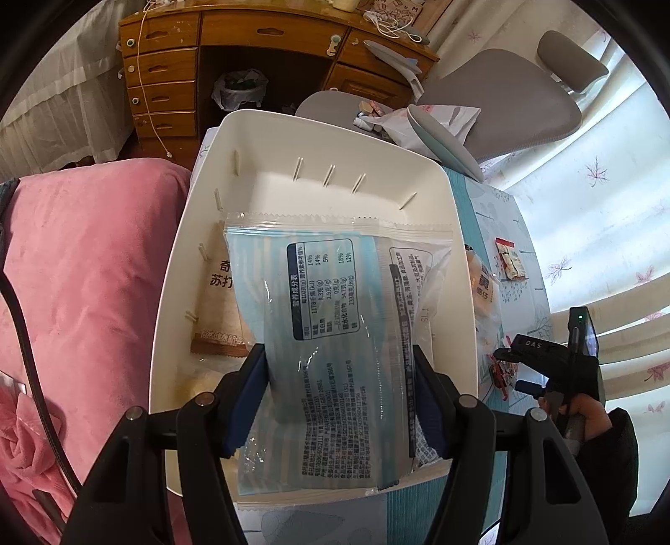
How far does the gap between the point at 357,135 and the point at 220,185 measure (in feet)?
0.479

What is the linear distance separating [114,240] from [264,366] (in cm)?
39.2

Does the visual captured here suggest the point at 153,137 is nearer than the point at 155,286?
No

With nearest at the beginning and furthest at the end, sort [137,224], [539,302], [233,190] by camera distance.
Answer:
[233,190], [137,224], [539,302]

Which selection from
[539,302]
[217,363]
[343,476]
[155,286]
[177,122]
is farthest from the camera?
[177,122]

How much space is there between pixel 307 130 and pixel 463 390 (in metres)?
0.286

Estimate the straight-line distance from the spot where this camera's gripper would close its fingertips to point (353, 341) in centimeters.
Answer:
2.3

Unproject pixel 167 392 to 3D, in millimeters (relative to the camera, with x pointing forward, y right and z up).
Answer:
(133, -109, -71)

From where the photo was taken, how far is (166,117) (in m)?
0.745

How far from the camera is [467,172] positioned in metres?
0.416

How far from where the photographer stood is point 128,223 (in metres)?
0.316

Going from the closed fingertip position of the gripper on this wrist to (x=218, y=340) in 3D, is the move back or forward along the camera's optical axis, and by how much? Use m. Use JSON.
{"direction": "forward", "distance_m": 0.069}

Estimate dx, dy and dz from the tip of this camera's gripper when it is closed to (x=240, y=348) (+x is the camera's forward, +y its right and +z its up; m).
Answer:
(0.073, -0.079, -0.020)

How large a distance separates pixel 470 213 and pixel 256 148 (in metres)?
0.355

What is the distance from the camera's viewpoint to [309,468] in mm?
93

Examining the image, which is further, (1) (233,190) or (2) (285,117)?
(1) (233,190)

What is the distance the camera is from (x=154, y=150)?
888mm

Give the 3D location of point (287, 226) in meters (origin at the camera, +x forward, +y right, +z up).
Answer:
(0.124, -0.023, 0.029)

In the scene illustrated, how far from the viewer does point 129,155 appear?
0.824 meters

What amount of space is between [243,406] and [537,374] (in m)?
0.506

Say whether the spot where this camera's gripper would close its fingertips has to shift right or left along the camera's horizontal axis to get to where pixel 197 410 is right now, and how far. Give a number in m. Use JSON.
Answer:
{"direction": "left", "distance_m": 0.042}

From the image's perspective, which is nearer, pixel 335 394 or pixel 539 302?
pixel 335 394

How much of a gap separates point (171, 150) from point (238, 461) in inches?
51.99

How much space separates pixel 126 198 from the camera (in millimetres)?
322

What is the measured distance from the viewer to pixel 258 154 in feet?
0.820

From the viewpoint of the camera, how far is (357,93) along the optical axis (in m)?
0.793

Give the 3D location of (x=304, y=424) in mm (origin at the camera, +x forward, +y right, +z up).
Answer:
(102, -13, -62)
